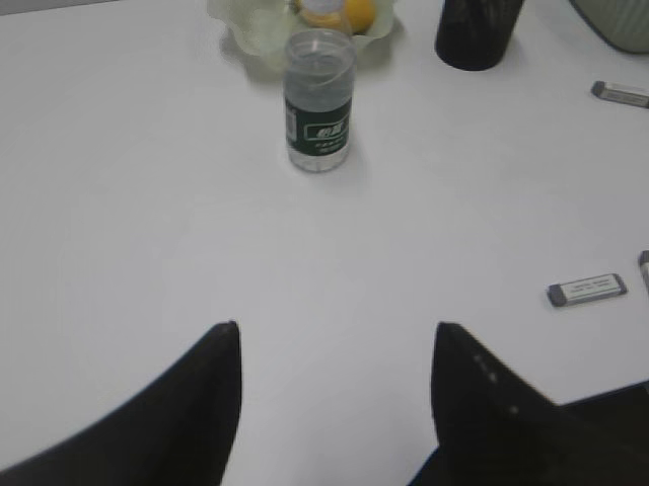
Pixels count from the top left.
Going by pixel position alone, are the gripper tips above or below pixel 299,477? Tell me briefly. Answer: The gripper tips appear above pixel 299,477 in the shot.
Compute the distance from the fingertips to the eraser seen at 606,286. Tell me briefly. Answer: Estimated at 0.352 m.
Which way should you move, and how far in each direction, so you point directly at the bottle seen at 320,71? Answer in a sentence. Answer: Move 0.007 m to the left and 0.050 m up to align with the bottle seen at 320,71.
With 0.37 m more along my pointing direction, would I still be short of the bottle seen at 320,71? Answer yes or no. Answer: no
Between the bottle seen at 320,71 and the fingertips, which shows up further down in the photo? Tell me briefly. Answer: In the photo, the fingertips appear further down.
